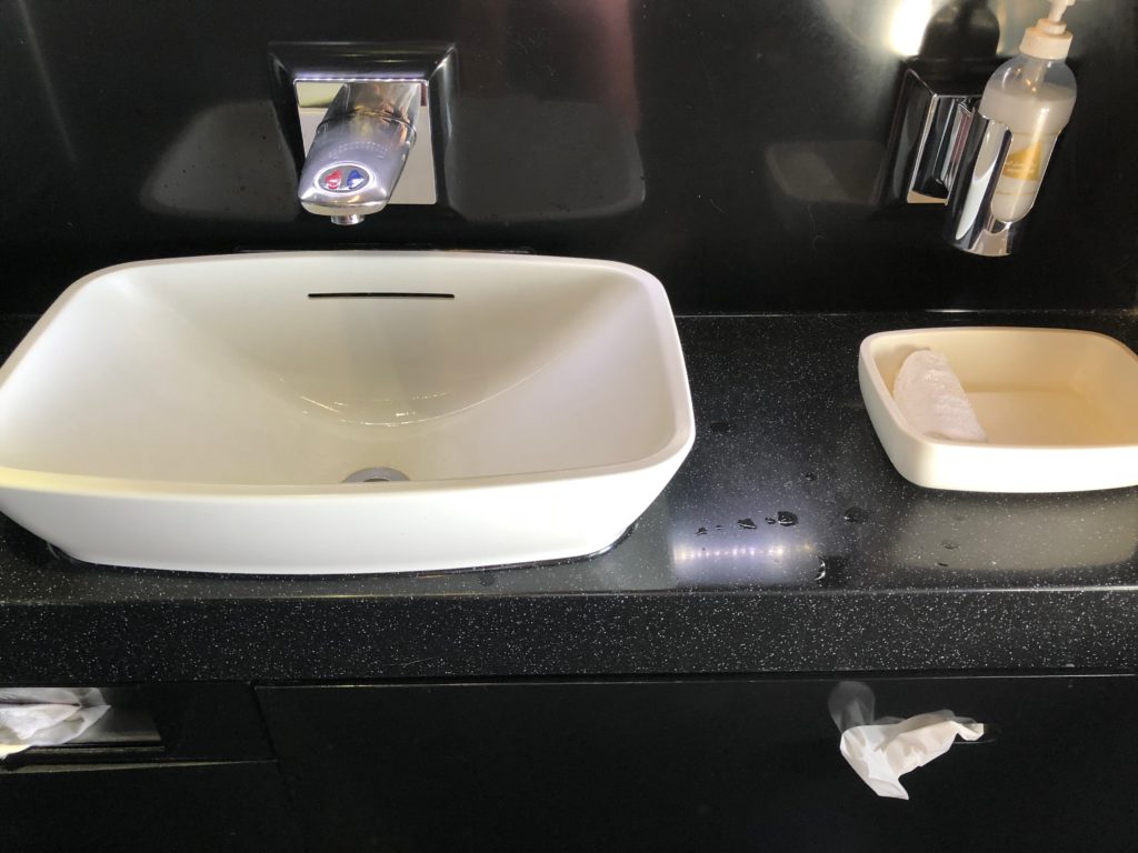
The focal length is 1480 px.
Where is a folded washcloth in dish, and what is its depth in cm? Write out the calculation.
Location: (936, 398)
Endpoints: (905, 360), (968, 440)
Apparent span = sqrt((968 - 905)^2 + (440 - 360)^2) = 102 px
Physical span ≈ 7.2 cm
Distance from the camera = focal length * physical span / apparent span = 1480 * 7.2 / 102 = 104.5 cm
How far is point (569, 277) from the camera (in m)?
1.096
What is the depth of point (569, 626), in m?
0.957
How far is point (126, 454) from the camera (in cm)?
101.0
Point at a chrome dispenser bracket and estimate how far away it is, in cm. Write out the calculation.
Location: (952, 160)
Endpoints: (914, 69), (989, 256)
Apparent span = sqrt((989 - 914)^2 + (256 - 69)^2) = 201 px
Physical span ≈ 14.6 cm
Distance from the camera = focal length * physical span / apparent span = 1480 * 14.6 / 201 = 107.5 cm
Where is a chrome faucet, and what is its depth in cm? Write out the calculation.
Location: (365, 122)
Endpoints: (317, 42), (412, 203)
Apparent span = sqrt((412 - 317)^2 + (203 - 42)^2) = 187 px
Physical span ≈ 13.5 cm
Distance from the camera = focal length * physical span / apparent span = 1480 * 13.5 / 187 = 106.8 cm
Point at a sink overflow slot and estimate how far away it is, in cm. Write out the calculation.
Location: (380, 295)
Endpoints: (309, 295), (453, 295)
Apparent span = 453 - 309 = 144 px
Physical span ≈ 10.8 cm
Distance from the camera = focal length * physical span / apparent span = 1480 * 10.8 / 144 = 111.0 cm
